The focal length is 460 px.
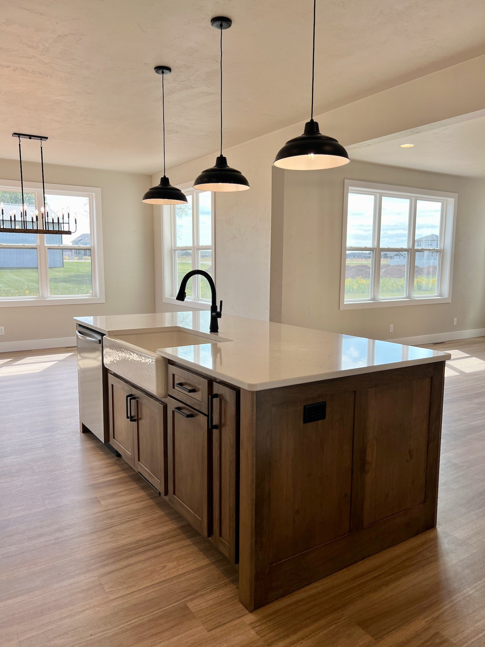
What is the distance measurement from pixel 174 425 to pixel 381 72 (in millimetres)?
3135

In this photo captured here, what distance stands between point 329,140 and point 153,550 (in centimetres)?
208

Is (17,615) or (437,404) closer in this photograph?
(17,615)

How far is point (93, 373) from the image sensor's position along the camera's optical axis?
10.8 feet

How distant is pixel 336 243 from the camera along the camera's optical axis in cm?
586

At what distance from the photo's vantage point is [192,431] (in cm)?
210

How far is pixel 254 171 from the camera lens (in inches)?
213

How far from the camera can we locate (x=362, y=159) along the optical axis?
629cm

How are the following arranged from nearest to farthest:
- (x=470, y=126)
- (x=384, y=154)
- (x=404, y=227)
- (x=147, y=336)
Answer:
(x=147, y=336) → (x=470, y=126) → (x=384, y=154) → (x=404, y=227)

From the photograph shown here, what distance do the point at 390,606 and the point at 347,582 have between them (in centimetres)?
20

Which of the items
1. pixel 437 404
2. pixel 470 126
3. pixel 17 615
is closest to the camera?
pixel 17 615

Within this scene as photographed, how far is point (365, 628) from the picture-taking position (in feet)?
5.51

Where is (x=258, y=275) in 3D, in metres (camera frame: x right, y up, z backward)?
(0.19, 0.57, -5.48)

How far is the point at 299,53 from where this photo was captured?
325 cm

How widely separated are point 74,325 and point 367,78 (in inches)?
221

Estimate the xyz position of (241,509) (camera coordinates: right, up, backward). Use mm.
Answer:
(-6, -729, -1800)

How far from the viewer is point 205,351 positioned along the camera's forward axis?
2.26 metres

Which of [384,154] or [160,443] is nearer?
[160,443]

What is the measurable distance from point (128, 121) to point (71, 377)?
293cm

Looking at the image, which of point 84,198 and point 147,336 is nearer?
point 147,336

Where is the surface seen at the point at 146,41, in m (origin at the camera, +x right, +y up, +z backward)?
(-0.65, 1.91, -3.12)

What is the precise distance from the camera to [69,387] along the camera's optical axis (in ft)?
16.4

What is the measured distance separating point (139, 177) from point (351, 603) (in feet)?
24.2
